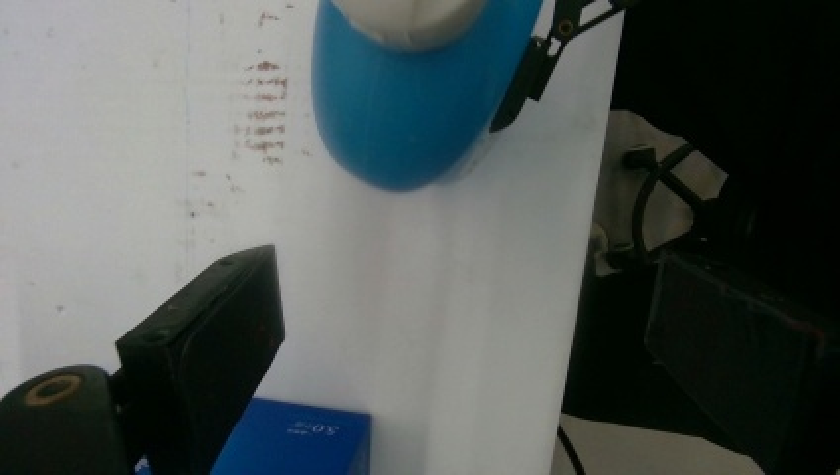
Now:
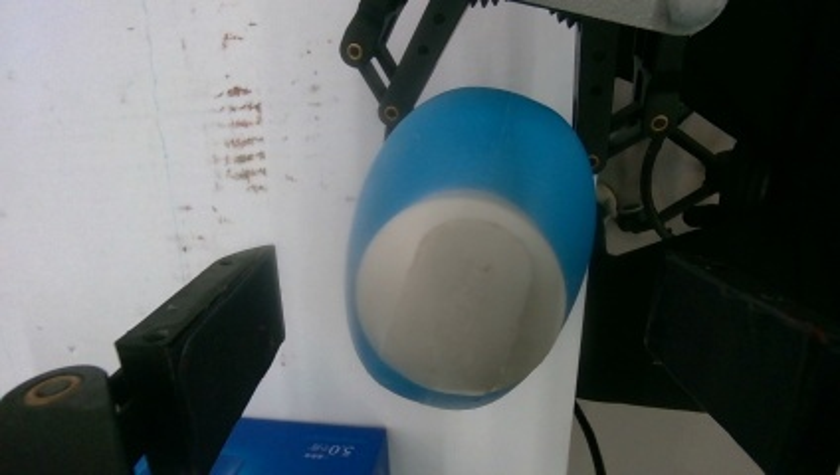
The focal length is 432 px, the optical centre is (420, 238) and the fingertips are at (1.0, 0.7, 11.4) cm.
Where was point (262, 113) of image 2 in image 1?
[287, 89]
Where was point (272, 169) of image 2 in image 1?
[290, 142]
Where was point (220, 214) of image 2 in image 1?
[233, 182]
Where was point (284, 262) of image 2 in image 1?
[289, 238]
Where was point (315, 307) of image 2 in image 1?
[314, 284]
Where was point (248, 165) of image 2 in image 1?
[267, 137]
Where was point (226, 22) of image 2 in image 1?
[266, 2]
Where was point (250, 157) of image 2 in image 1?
[270, 129]
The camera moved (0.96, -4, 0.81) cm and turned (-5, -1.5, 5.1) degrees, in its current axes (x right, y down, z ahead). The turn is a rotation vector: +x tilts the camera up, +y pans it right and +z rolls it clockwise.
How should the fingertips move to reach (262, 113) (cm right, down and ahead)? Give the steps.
Match in image 1: (287, 89)
Lens distortion: small
Without the rotation = (287, 89) rotated by (5, 1.5, -5.1) degrees = (280, 59)
Shift in y = 59 - 113 = -54 px
Pixels from centre = 59 - 238 = -179 px
Depth = (focal length * move down - pixels from centre * move ahead) / shift = (432 * (-4) - (-179) * 0.81) / (-54) = (-1728 - (-144.99)) / (-54) = -1583.01 / (-54) = 29.3 cm
Right of the camera = (x - centre x) * depth / focal length = (262 - 420) * 29.3 / 432 = -10.7 cm
Down from the camera = (y - centre y) * depth / focal length = (113 - 238) * 29.3 / 432 = -8.5 cm
From the fingertips = (right, down, depth) - fingertips = (-10.7, -8.5, 29.3) - (1.0, 0.7, 11.4) = (-11.7, -9.2, 17.9) cm
Between the fingers? no
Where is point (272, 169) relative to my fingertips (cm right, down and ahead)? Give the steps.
Match in image 1: (290, 142)
Lens distortion: small
Without the rotation = (290, 142) rotated by (5, 1.5, -5.1) degrees = (290, 114)
Shift in y = 114 - 169 = -55 px
Pixels from centre = 114 - 238 = -124 px
Depth = (focal length * move down - pixels from centre * move ahead) / shift = (432 * (-4) - (-124) * 0.81) / (-55) = (-1728 - (-100.44)) / (-55) = -1627.56 / (-55) = 29.6 cm
Right of the camera = (x - centre x) * depth / focal length = (272 - 420) * 29.6 / 432 = -10.1 cm
Down from the camera = (y - centre y) * depth / focal length = (169 - 238) * 29.6 / 432 = -4.7 cm
From the fingertips = (right, down, depth) - fingertips = (-10.1, -4.7, 29.6) - (1.0, 0.7, 11.4) = (-11.1, -5.4, 18.2) cm
Between the fingers? no
